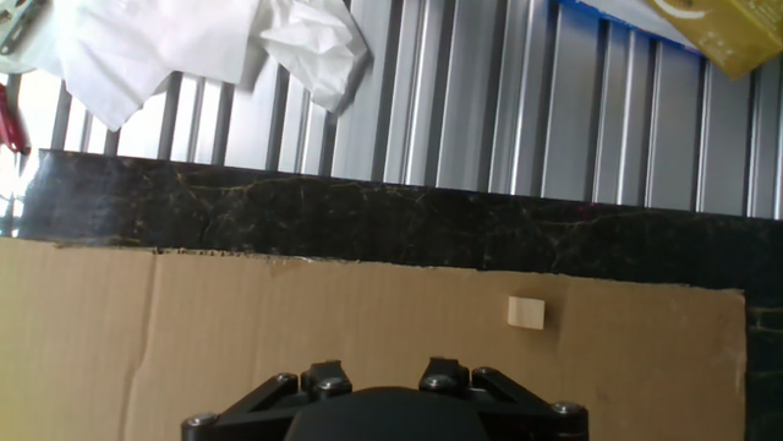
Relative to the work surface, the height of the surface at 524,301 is 24 mm.
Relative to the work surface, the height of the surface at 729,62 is 58 mm.
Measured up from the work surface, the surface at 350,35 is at 18 mm.
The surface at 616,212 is 0 mm above the work surface.
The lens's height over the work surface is 408 mm.
